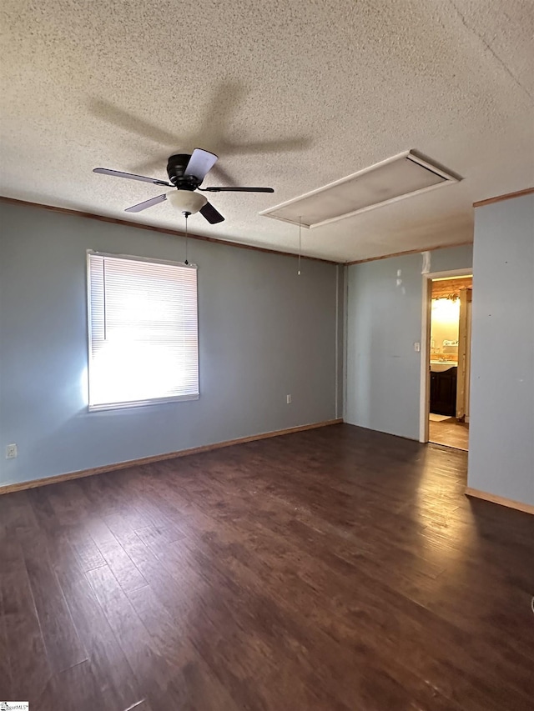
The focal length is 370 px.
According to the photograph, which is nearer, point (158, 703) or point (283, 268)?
point (158, 703)

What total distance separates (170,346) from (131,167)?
199cm

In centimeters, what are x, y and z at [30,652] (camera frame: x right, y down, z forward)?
(-103, 129, 159)

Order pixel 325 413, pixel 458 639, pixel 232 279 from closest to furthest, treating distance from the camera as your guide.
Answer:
pixel 458 639 < pixel 232 279 < pixel 325 413

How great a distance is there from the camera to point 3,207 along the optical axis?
3.14m

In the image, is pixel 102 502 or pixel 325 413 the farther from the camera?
pixel 325 413

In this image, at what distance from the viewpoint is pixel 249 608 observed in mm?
1854

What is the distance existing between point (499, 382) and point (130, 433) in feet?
11.5

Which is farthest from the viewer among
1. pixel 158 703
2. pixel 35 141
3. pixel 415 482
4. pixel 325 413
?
pixel 325 413

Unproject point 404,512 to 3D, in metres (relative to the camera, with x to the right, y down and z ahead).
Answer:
(1.07, 1.22, 2.86)

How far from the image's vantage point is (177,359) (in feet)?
13.7

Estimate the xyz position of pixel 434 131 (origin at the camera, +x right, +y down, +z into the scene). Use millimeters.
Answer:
(914, -1227, 2010)

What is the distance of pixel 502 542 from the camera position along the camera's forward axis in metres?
2.44

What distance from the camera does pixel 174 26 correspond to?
1.35 m

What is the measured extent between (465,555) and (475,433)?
1161 millimetres

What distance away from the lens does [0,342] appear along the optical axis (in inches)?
124

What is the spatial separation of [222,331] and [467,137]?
123 inches

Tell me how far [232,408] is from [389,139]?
3.42 metres

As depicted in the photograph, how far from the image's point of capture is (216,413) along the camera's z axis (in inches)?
179

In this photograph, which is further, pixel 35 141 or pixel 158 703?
pixel 35 141

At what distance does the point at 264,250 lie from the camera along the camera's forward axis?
193 inches

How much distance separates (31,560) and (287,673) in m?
1.72

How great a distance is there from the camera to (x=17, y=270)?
3.23 metres
